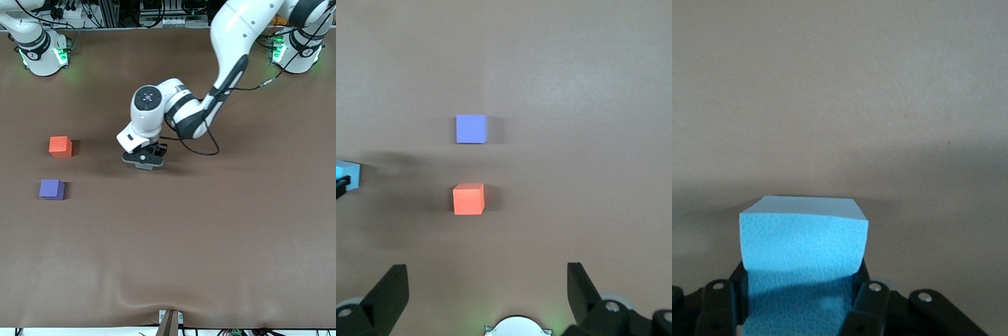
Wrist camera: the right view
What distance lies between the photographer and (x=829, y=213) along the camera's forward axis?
0.13 meters

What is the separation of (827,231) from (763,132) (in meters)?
0.09

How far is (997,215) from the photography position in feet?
0.69

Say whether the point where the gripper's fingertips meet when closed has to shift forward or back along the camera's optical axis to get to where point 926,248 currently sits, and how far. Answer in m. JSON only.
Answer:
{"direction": "forward", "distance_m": 0.041}

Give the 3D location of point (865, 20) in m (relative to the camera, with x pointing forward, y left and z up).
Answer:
(0.182, -0.017, 0.099)

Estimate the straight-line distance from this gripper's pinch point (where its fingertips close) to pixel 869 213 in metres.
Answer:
0.06

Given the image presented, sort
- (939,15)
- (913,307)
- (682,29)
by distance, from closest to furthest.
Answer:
(913,307), (682,29), (939,15)

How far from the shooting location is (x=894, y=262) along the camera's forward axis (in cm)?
20.0

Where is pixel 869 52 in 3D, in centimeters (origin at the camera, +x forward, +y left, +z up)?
(18.5, -2.0, 7.8)

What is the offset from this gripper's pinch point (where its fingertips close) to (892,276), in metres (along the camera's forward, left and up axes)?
(0.038, -0.059, -0.016)

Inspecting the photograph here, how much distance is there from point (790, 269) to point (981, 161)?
0.16m

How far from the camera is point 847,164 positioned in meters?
0.19

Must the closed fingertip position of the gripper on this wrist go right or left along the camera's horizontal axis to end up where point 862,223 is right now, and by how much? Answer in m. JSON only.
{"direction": "right", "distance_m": 0.031}

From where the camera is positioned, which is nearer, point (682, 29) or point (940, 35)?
point (682, 29)

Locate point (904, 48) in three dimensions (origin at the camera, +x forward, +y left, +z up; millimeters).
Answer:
(188, -44, 81)

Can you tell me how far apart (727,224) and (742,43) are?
0.12m

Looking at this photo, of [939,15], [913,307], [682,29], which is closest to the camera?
[913,307]

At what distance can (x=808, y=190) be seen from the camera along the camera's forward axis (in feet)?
0.61

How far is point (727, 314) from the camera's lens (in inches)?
3.42

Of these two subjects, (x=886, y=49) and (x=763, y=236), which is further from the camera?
(x=886, y=49)

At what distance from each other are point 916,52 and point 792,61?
0.277 feet

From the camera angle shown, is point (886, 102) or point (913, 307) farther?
point (886, 102)

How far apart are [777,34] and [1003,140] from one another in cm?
17.5

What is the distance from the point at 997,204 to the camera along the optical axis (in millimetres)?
209

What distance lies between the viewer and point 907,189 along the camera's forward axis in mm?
197

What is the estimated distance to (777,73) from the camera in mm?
174

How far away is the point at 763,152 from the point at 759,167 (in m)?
0.01
